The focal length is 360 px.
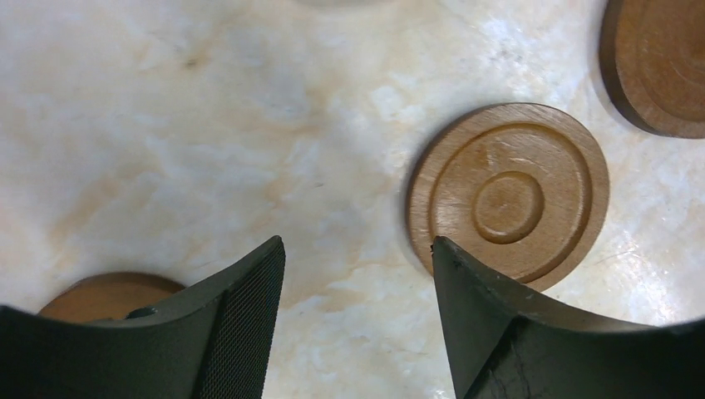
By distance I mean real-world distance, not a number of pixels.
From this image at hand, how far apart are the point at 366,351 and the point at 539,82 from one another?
0.587 feet

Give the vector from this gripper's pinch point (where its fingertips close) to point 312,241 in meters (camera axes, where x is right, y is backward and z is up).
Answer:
(-0.025, -0.046, -0.003)

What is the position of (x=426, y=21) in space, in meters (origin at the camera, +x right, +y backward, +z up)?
(0.032, -0.171, 0.085)

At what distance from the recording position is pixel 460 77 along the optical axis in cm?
17.9

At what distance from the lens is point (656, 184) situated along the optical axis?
20.3 centimetres

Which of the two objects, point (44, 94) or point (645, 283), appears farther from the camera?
point (645, 283)

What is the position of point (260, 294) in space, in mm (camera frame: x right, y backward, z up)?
(-30, -111, -29)

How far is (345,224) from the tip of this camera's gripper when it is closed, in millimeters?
46

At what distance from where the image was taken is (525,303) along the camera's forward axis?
79 millimetres

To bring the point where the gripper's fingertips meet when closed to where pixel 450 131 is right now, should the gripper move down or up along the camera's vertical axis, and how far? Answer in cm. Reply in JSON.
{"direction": "up", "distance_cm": 5.3}

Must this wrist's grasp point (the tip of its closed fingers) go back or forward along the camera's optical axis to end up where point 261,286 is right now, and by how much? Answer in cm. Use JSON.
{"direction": "back", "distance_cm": 3.8}

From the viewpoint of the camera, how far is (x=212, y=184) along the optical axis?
18.3 centimetres

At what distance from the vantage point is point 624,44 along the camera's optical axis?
172 mm

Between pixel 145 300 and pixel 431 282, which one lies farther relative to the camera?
pixel 431 282

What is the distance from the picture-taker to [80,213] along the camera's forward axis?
181 mm

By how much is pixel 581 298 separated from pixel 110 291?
26.5cm

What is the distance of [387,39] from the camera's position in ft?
0.56

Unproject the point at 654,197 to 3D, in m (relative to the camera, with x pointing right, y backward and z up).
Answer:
(0.171, -0.205, 0.001)

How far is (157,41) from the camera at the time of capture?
0.16 metres

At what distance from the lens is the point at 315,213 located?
0.19 metres

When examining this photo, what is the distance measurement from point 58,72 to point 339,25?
0.13m

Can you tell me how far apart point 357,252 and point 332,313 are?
0.134 feet

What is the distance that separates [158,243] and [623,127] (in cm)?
25.7

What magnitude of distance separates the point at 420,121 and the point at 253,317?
4.91 inches
